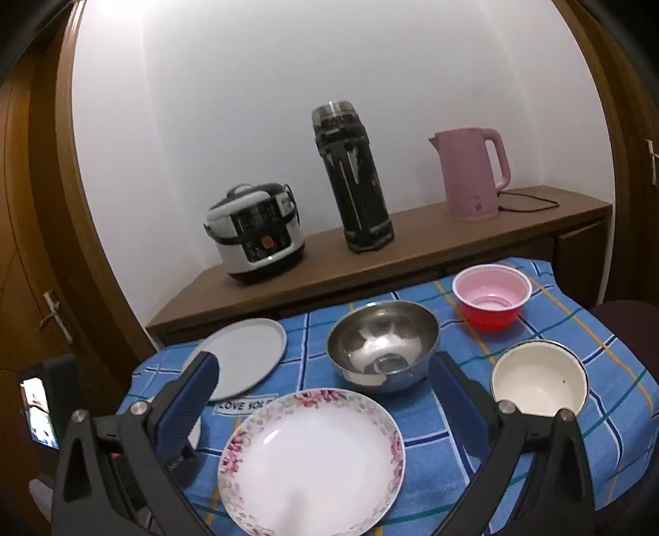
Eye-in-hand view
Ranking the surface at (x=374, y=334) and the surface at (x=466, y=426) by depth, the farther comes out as the surface at (x=374, y=334).
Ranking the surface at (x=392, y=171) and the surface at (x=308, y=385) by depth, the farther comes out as the surface at (x=392, y=171).
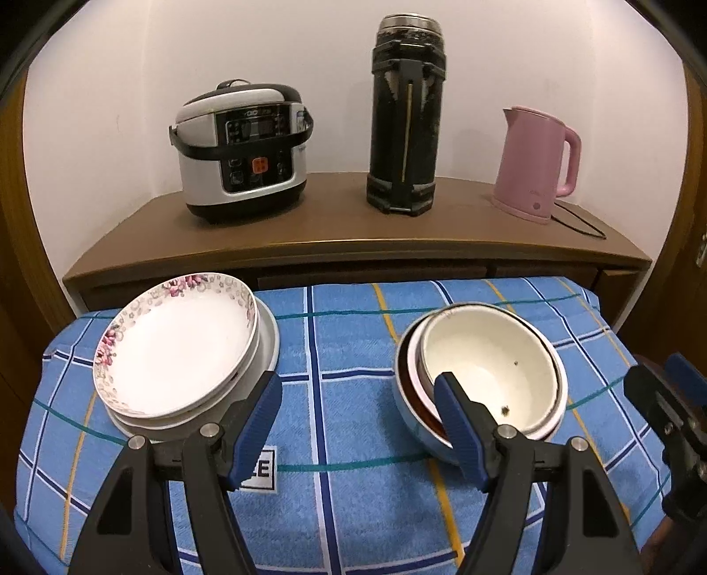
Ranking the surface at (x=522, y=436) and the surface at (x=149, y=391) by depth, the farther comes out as the surface at (x=149, y=391).
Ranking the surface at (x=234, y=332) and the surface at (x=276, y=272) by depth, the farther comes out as the surface at (x=276, y=272).
